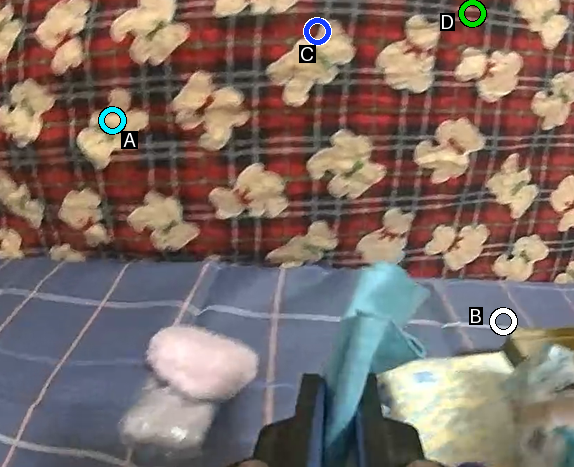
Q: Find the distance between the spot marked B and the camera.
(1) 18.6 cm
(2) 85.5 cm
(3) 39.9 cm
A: (3) 39.9 cm
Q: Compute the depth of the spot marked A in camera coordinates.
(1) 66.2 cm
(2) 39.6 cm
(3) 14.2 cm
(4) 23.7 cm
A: (2) 39.6 cm
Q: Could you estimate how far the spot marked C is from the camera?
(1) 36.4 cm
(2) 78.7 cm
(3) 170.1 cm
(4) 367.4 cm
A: (1) 36.4 cm
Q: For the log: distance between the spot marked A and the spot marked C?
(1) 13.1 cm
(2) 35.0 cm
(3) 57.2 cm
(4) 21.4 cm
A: (4) 21.4 cm
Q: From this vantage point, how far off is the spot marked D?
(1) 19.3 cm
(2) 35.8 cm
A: (2) 35.8 cm
